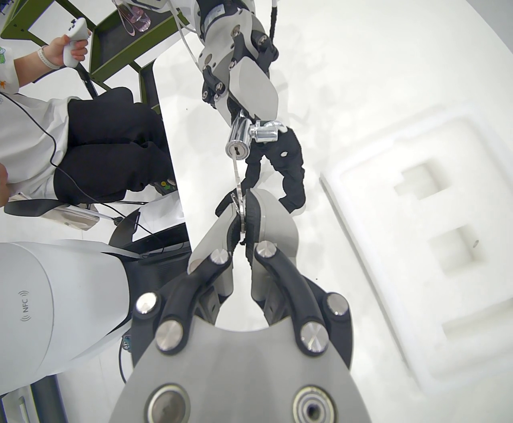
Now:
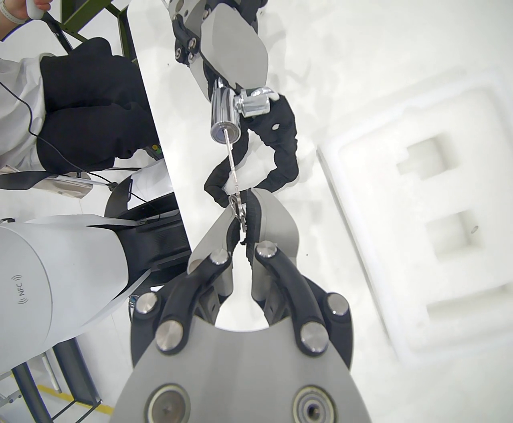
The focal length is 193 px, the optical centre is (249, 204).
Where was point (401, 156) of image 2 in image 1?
[397, 179]
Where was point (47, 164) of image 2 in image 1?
[61, 193]
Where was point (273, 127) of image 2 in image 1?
[282, 154]
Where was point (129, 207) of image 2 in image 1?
[134, 239]
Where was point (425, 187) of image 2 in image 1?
[422, 206]
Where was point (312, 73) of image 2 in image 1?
[312, 114]
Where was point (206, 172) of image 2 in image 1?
[217, 199]
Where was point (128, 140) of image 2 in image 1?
[142, 174]
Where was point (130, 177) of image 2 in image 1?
[137, 210]
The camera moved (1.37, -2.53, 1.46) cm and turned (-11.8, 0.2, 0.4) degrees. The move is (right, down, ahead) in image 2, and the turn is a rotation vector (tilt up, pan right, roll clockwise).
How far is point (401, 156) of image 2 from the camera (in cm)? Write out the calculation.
Same point in image 1: (397, 179)
Lens distortion: too large to triangulate
Depth ≈ 20.9 cm
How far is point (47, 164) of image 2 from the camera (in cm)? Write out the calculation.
Same point in image 1: (61, 193)
Lens distortion: too large to triangulate
Depth ≈ 56.6 cm
